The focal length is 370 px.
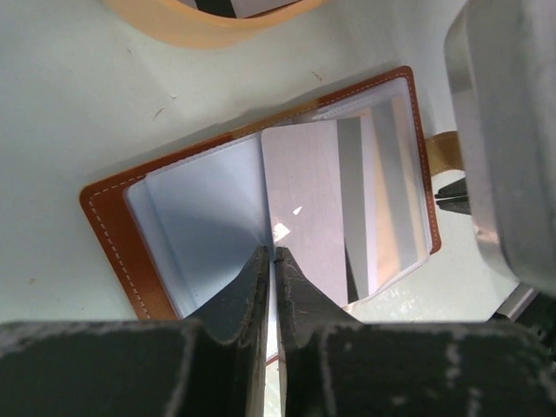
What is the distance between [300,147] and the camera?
0.150 m

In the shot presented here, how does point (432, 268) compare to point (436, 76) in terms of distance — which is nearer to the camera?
point (436, 76)

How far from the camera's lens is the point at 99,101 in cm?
12.3

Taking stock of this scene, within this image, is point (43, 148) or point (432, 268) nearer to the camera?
point (43, 148)

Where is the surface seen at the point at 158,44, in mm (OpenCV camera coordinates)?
(-42, -57, 129)

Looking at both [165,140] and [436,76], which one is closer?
[165,140]

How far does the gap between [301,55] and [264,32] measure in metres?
0.018

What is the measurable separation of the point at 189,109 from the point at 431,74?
0.430 ft

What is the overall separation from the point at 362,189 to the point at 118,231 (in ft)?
0.338

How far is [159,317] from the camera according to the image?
141 mm

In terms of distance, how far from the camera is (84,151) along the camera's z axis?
12.3cm

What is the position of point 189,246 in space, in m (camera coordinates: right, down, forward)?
(-0.032, 0.014, 0.137)

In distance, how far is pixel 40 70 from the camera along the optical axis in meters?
0.113

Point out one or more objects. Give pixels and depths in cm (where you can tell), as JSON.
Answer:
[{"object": "card holder", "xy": [109, 229], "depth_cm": 12.7}, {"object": "clear sleeve", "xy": [201, 218]}]

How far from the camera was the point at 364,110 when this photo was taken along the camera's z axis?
0.532 feet

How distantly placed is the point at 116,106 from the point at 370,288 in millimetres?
136

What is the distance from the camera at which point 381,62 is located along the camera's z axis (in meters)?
0.178

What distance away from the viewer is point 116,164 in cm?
12.9
